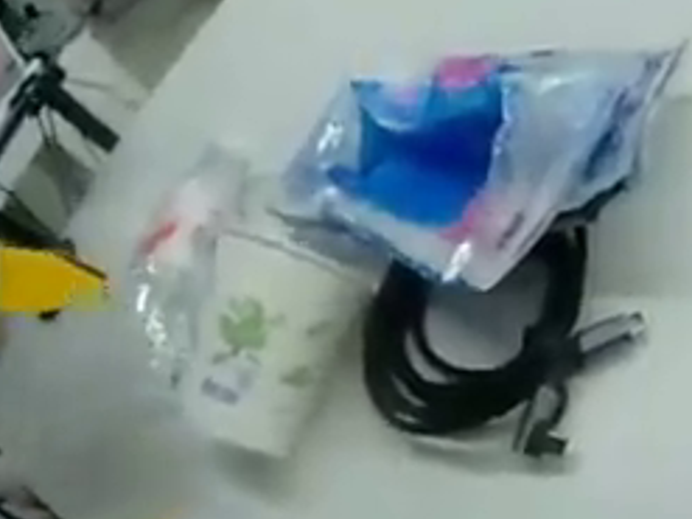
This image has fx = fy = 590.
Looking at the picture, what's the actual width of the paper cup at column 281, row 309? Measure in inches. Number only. 2.2
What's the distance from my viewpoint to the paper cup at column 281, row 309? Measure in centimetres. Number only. 22.6
